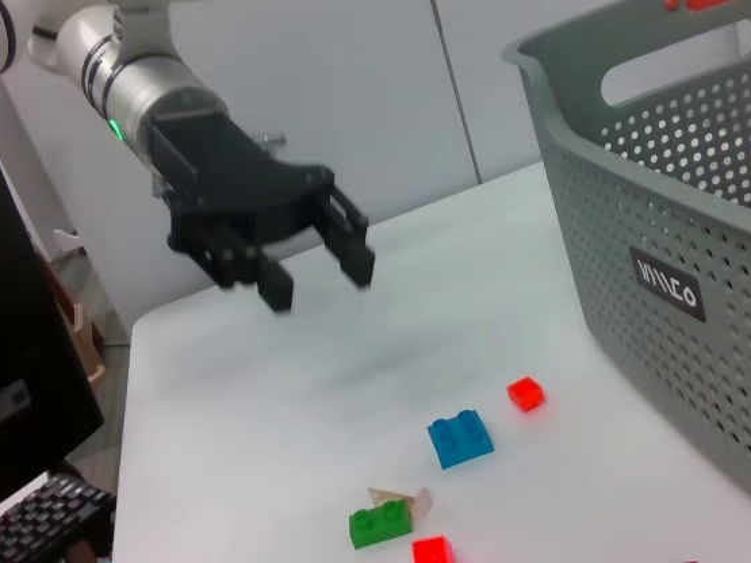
(1) Tell me how wide the small red block at (525, 394) is. In centimetres, please. Answer in JSON.
Solution: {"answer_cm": 1.9}
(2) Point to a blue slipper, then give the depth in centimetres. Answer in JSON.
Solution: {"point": null, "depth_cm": null}
(3) Point to a blue block, then give the depth in centimetres. Answer in JSON.
Solution: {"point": [459, 437], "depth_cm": 47.7}
